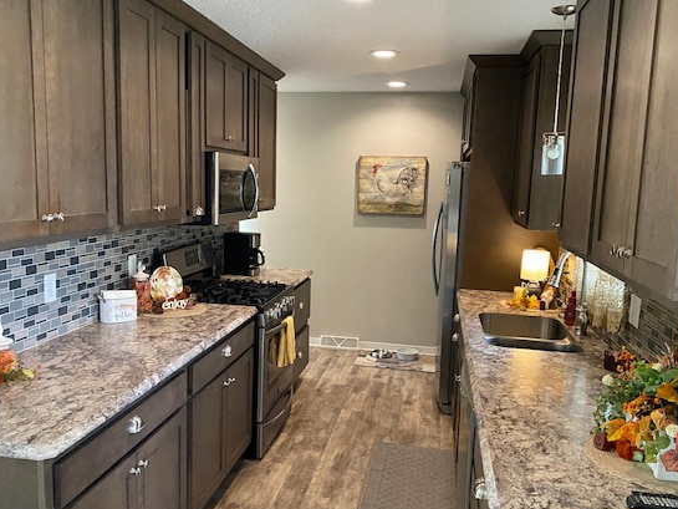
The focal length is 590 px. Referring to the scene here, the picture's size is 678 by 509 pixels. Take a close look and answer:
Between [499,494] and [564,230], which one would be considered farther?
[564,230]

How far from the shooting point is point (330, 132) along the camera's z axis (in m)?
5.59

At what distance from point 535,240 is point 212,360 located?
238 cm

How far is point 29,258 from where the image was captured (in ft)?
7.50

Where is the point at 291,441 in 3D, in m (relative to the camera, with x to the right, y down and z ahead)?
(-0.30, 1.17, 3.66)

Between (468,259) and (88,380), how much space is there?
2.75 meters

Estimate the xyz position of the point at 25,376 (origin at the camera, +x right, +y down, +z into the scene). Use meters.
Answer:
(-1.02, 0.40, 1.89)

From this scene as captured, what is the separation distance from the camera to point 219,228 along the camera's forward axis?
428 centimetres

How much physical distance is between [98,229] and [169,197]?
0.63 meters

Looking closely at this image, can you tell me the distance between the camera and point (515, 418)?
1772mm

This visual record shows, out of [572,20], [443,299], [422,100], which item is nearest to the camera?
[572,20]

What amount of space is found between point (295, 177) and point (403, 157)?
105cm

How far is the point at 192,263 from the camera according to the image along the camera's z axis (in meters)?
3.64

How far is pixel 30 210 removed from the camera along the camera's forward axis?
1.84 metres

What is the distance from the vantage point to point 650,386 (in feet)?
4.91

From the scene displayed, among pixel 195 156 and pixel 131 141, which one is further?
pixel 195 156

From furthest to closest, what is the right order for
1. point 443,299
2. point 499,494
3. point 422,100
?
point 422,100 > point 443,299 > point 499,494

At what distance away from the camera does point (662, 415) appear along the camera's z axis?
143 centimetres

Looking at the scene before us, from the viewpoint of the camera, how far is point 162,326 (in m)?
2.64

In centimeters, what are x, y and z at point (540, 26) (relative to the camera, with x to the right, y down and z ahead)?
(103, -117, 308)

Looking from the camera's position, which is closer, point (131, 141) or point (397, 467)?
point (131, 141)

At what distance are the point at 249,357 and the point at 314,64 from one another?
7.21 ft

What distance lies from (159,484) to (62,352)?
0.62 meters
